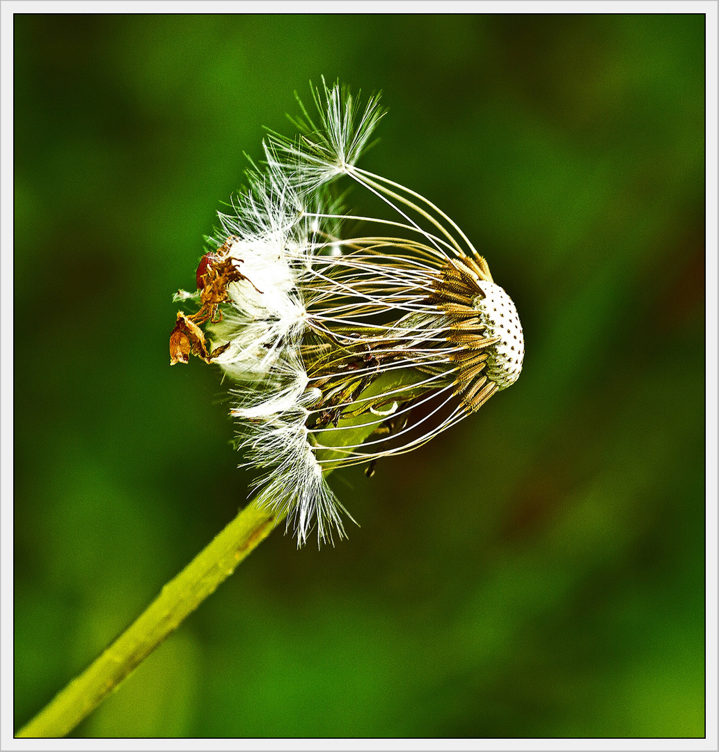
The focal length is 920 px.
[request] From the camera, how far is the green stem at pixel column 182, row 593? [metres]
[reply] 0.059 m
